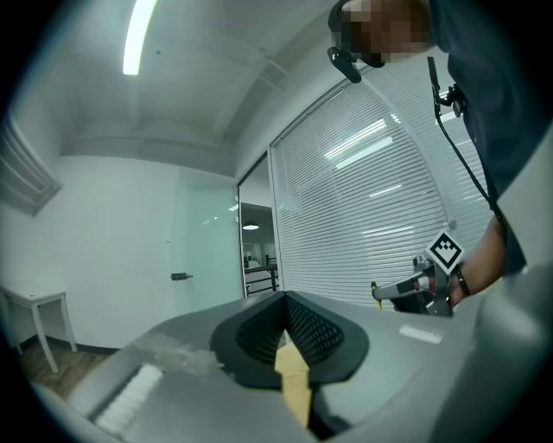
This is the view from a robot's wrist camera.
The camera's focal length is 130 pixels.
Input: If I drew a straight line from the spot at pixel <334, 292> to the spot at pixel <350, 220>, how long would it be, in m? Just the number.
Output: 0.46
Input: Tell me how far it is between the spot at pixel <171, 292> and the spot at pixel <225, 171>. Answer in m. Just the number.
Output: 1.89
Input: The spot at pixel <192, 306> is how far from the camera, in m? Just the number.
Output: 1.19
